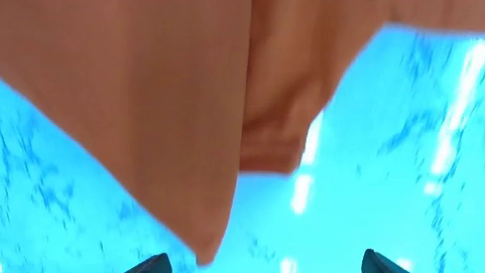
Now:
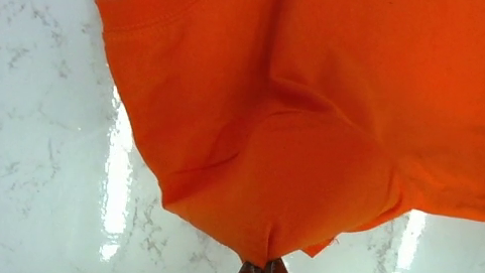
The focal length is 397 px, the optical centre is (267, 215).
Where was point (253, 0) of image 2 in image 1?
out of view
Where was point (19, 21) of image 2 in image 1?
out of view
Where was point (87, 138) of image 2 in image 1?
out of view
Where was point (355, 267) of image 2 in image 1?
[394, 209]
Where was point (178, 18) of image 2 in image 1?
out of view
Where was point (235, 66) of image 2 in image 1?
out of view
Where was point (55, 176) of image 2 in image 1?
out of view
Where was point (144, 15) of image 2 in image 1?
out of view
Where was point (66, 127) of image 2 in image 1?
out of view
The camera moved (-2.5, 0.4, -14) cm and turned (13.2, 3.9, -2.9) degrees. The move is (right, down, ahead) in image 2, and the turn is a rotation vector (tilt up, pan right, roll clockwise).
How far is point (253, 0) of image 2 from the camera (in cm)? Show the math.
In image 1: out of view, so can't triangulate
Estimated depth ≈ 25.8 cm
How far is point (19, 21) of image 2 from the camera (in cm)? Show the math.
In image 1: out of view, so can't triangulate
Estimated depth ≈ 25.5 cm
